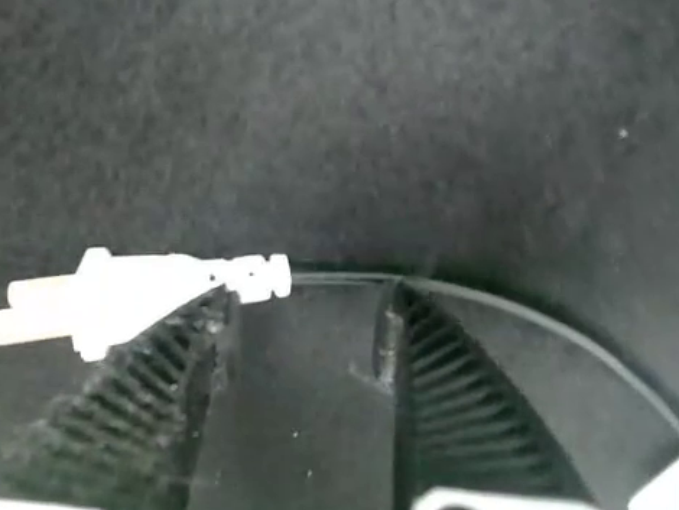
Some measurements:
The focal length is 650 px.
Question: Which one is closer to the lens, the white two-prong plug at (139, 286) or the spot at pixel (175, 426), in this image?
Options: the white two-prong plug at (139, 286) | the spot at pixel (175, 426)
Answer: the spot at pixel (175, 426)

Question: Quick one: depth of the spot at pixel (364, 110)?
Options: 19.1 cm | 3.8 cm | 6.5 cm | 11.1 cm
Answer: 11.1 cm

Question: In this photo, does the spot at pixel (471, 83) lie less than 5.7 cm from the point the shot was taken from?
Options: Yes | No
Answer: No

Question: What's the depth of the spot at pixel (12, 101) in this frame?
Options: 22.4 cm | 10.6 cm | 100.6 cm | 47.5 cm
Answer: 10.6 cm

